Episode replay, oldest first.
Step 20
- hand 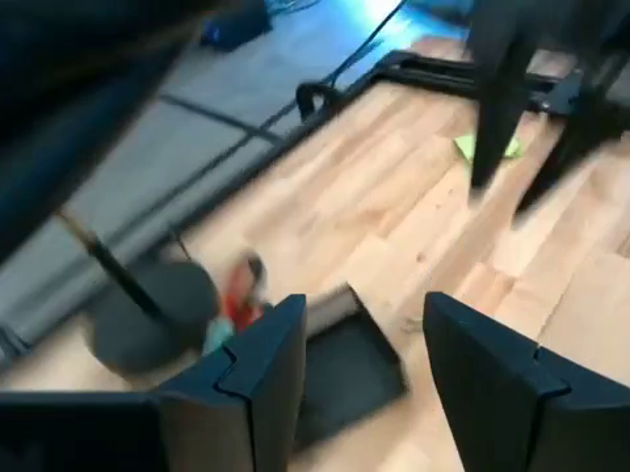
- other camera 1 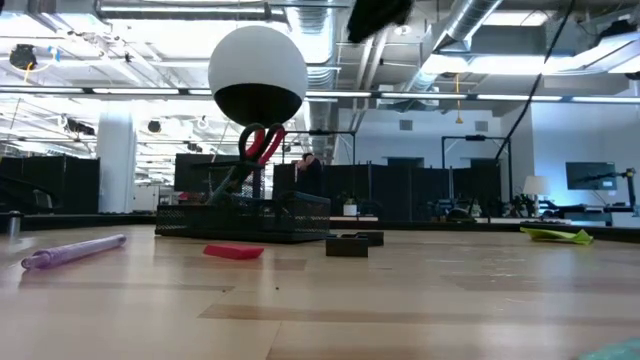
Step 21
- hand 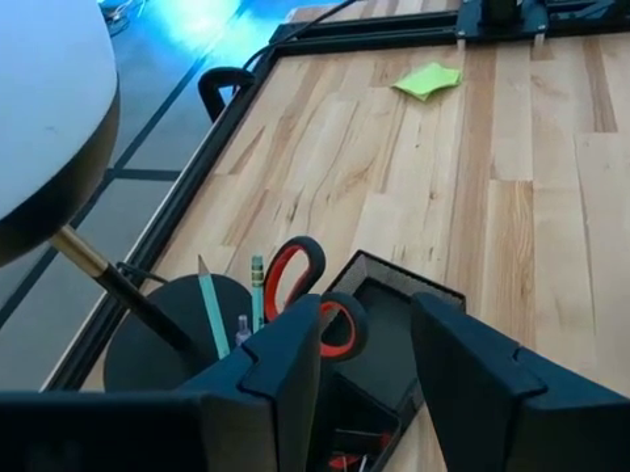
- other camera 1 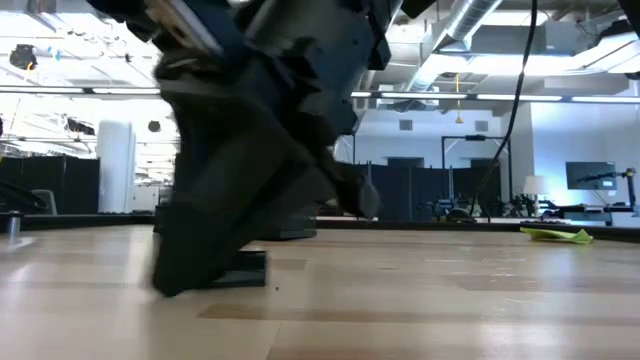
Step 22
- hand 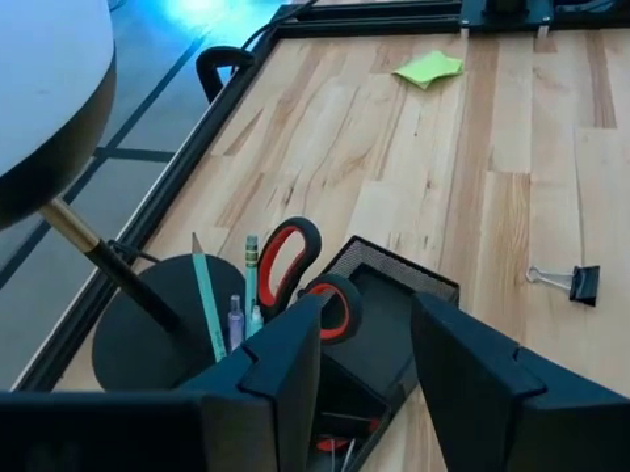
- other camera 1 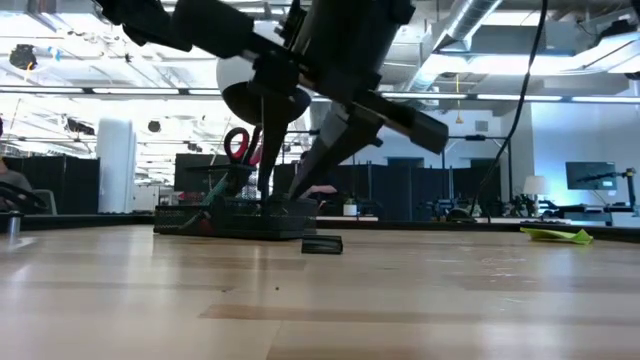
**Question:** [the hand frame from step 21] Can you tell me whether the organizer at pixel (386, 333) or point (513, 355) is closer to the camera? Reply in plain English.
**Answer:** Of the organizer at pixel (386, 333) and point (513, 355), nearest the camera position is point (513, 355).

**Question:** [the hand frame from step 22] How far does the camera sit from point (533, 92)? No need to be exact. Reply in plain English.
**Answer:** The depth of point (533, 92) is 52 cm.

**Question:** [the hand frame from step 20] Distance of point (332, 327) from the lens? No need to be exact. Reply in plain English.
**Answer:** The distance from the camera to point (332, 327) comes out to 45 cm.

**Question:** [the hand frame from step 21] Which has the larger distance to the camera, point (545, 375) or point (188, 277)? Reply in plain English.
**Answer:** Of point (545, 375) and point (188, 277), the more distant from the viewpoint is point (188, 277).

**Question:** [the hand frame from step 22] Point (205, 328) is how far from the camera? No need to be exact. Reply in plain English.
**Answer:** The image puts point (205, 328) at a depth of 37 cm.

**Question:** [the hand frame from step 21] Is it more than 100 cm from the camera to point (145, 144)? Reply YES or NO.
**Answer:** YES

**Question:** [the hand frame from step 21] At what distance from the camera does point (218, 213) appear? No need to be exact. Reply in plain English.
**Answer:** Measured from the camera, point (218, 213) is 53 cm away.

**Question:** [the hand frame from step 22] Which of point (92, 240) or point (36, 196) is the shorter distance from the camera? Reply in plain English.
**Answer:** Checking point (92, 240) against point (36, 196), the one with less depth is point (36, 196).

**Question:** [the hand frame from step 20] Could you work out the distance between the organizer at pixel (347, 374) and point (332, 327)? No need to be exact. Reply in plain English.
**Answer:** Measured point to point, the organizer at pixel (347, 374) and point (332, 327) are 6 cm apart.

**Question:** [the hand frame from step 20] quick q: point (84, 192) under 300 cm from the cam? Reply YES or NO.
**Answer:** YES

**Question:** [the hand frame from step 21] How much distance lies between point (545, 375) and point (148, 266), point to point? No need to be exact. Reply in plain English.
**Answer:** The distance from point (545, 375) to point (148, 266) is 48 cm.

